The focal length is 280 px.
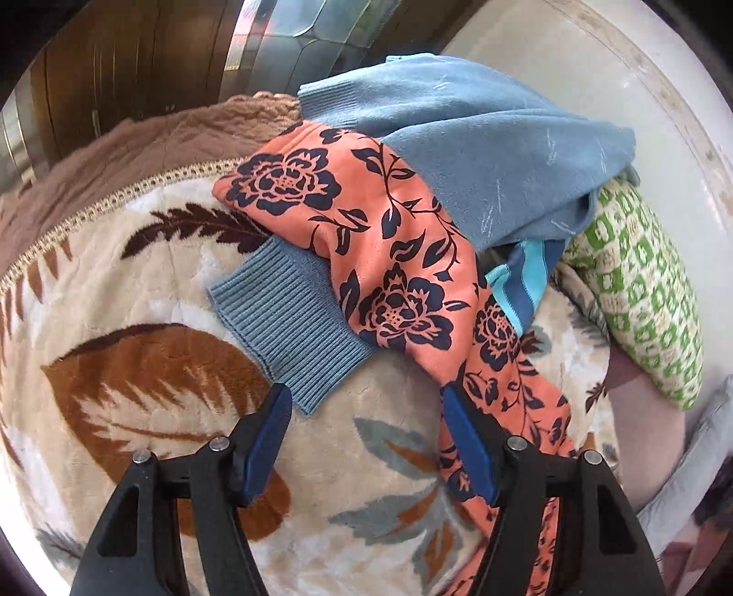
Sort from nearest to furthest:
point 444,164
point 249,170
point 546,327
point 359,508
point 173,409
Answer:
1. point 173,409
2. point 359,508
3. point 249,170
4. point 444,164
5. point 546,327

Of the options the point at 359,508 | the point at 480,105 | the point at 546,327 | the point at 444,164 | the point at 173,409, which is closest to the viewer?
the point at 173,409

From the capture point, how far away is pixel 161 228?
0.413 feet

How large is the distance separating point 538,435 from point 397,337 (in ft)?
0.656

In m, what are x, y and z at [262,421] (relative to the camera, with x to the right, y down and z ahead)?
(-0.034, 0.035, 0.084)

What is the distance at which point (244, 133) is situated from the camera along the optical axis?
0.602 ft

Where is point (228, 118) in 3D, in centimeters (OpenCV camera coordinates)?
(-12.1, -17.3, 18.1)

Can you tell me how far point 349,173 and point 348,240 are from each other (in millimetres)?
59

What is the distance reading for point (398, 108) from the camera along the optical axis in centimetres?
22.2

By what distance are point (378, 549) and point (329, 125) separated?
340 mm

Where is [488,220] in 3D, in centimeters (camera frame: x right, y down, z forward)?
(11.6, -8.9, 23.6)

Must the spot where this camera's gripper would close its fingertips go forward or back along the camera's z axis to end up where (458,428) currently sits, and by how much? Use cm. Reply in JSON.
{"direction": "back", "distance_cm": 4.0}

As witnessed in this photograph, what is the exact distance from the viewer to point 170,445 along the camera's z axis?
0.319ft

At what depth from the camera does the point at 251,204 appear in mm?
158

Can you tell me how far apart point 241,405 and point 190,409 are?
26 millimetres

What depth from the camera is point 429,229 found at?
19.9 cm

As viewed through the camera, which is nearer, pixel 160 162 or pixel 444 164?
pixel 160 162

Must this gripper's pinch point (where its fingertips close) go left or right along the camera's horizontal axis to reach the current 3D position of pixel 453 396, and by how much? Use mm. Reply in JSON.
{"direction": "right", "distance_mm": 34}

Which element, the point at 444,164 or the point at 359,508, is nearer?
the point at 359,508

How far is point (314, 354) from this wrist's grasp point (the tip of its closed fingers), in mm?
35

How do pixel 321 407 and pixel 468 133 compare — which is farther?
pixel 468 133

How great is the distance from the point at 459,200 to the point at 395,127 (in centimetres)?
9.4

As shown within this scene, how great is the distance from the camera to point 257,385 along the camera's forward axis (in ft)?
0.417

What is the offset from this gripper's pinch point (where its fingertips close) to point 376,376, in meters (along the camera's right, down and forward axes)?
(0.007, 0.003, 0.038)

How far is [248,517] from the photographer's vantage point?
0.333 ft

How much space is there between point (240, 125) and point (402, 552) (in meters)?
0.345

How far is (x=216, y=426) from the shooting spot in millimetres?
112
